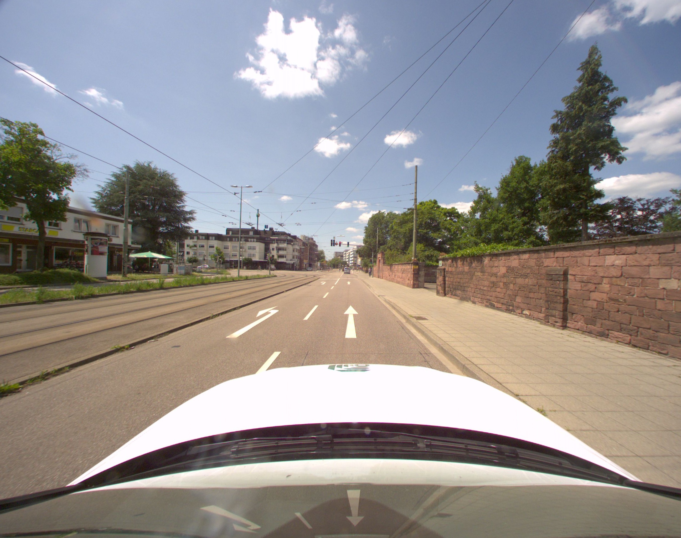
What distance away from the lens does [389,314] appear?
8.32 m

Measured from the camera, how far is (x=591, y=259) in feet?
17.4

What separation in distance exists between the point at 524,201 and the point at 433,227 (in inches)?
504

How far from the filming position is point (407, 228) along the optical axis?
3936 centimetres

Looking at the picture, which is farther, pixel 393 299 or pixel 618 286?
pixel 393 299

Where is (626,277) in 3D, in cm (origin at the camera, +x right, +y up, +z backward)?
(510, -17, -462)

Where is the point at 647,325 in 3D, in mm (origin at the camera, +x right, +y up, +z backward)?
(5085, -962, -4285)

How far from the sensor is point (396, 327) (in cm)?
650

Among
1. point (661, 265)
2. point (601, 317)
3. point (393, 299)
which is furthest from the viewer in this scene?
point (393, 299)

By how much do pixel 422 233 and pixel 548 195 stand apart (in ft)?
86.4

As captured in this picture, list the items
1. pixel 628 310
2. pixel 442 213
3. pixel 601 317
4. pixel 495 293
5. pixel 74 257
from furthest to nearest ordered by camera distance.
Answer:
pixel 442 213
pixel 74 257
pixel 495 293
pixel 601 317
pixel 628 310

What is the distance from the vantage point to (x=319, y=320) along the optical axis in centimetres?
754

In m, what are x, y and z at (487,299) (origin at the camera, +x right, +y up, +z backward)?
(5.15, -1.16, -9.22)

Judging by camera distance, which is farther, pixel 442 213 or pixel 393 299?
pixel 442 213

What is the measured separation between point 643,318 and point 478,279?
5.63 m

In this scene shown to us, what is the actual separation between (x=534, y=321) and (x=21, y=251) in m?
40.5

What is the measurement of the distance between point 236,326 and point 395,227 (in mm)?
38774

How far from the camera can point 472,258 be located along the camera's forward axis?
10395 mm

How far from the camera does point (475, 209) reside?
3821 cm

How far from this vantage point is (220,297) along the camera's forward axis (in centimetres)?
1281

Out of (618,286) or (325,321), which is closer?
(618,286)

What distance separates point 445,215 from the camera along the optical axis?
46.4 meters

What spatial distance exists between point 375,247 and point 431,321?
1852 inches
